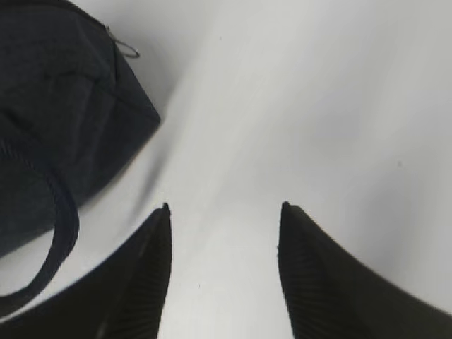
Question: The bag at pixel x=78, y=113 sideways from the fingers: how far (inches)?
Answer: Around 4in left.

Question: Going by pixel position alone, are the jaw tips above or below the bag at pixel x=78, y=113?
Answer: In the image, the jaw tips are below the bag at pixel x=78, y=113.

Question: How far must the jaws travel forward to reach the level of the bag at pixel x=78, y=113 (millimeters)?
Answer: About 123mm along the axis.

